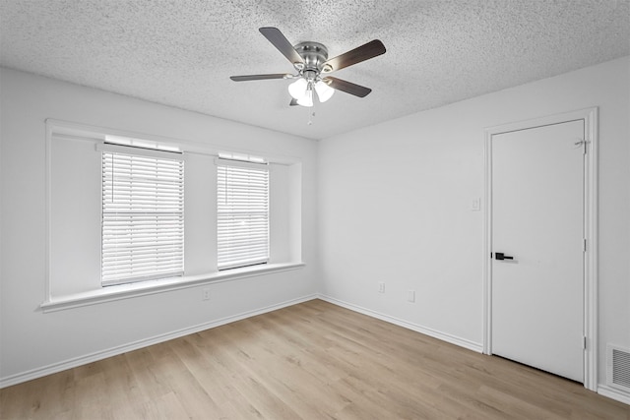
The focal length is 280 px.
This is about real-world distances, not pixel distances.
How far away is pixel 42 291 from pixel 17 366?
61 centimetres

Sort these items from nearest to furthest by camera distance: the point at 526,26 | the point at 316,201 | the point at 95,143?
the point at 526,26
the point at 95,143
the point at 316,201

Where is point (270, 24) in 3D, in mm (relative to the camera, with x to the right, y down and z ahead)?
(-287, -1192, 1789)

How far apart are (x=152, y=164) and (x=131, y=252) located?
102 cm

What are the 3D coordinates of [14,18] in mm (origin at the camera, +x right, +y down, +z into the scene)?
(-1856, -1185, 1723)

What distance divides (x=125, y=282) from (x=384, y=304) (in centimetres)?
313

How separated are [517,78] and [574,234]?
1452 millimetres

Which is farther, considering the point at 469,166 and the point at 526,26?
the point at 469,166

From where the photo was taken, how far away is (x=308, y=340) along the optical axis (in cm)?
312

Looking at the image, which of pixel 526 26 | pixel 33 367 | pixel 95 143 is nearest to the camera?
pixel 526 26

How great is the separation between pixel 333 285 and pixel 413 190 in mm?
1994

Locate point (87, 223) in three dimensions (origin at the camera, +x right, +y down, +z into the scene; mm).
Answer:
(-2322, 140, 2844)

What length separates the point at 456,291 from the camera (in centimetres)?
306

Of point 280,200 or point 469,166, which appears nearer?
point 469,166

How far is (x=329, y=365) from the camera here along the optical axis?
2617mm

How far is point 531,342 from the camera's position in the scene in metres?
2.57

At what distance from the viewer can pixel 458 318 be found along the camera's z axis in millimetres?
3039

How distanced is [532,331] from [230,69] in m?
3.55

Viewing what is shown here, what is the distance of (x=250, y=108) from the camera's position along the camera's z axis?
10.6 ft

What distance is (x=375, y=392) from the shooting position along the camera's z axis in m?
2.22

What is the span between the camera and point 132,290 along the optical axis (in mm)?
2885

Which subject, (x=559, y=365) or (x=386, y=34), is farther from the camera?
(x=559, y=365)

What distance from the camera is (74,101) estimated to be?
261 centimetres
